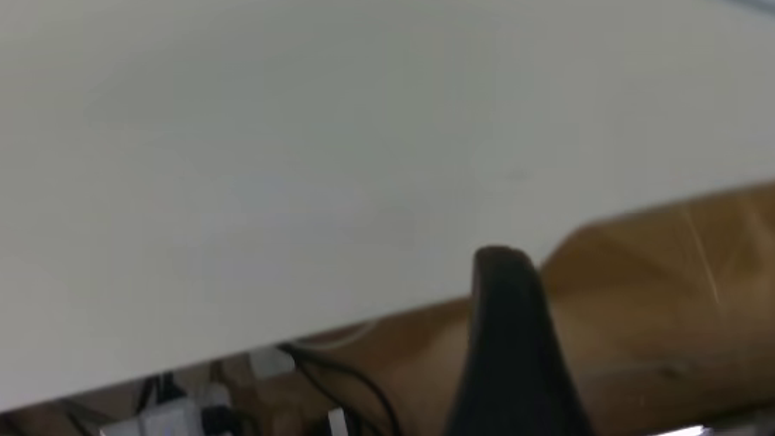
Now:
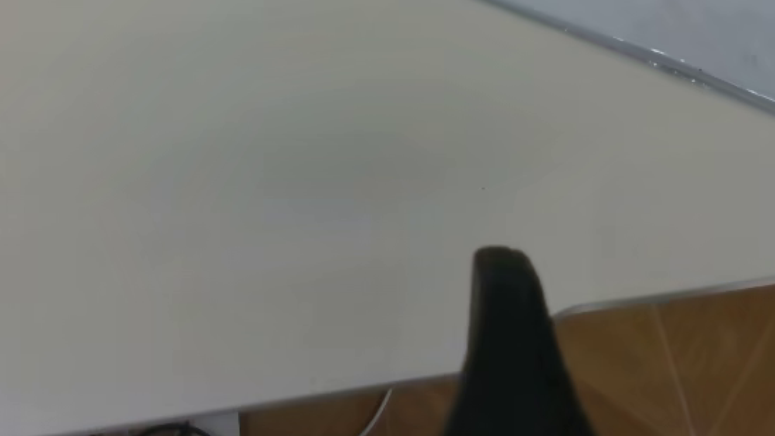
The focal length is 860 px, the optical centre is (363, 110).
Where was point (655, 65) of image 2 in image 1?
out of view
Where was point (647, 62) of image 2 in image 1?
out of view
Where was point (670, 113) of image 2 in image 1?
[680, 25]
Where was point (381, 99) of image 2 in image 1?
[398, 36]
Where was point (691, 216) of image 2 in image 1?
[703, 126]
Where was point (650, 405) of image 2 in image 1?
[666, 252]
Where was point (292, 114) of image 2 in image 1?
[314, 59]
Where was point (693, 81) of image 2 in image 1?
out of view
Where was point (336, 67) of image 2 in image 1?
[351, 6]
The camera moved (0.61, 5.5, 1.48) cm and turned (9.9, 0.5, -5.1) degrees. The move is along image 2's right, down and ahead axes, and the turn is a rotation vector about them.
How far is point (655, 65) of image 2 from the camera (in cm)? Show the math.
In image 1: out of view, so can't triangulate
Estimated depth ≈ 52.5 cm
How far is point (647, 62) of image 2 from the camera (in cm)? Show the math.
In image 1: out of view, so can't triangulate
Estimated depth ≈ 52.6 cm
